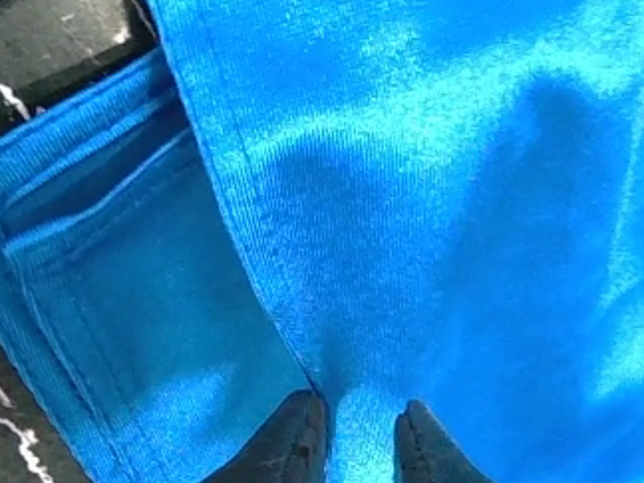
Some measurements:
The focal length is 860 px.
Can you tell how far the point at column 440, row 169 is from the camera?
~157 millimeters

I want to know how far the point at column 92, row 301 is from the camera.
~142 millimeters

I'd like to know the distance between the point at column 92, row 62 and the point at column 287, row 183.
~36 millimeters

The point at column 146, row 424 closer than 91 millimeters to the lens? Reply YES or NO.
NO

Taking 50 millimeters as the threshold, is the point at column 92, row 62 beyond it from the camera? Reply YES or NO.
YES

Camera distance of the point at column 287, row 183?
~145 millimeters

